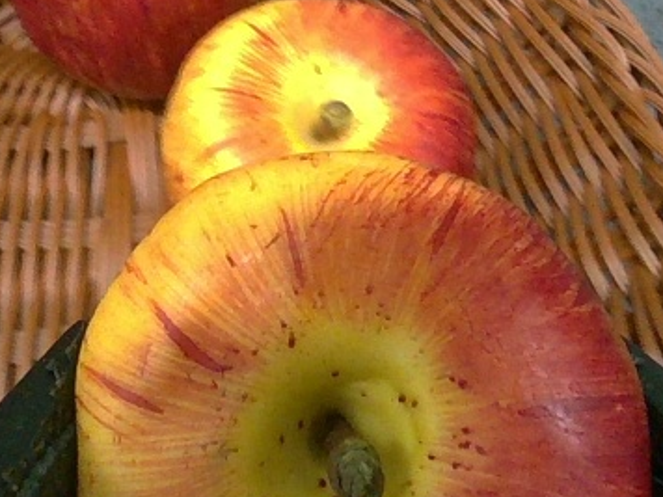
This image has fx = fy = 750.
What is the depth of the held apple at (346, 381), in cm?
7.5
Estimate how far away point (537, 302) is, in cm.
7.3
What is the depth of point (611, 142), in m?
0.18
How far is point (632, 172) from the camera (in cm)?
17.0
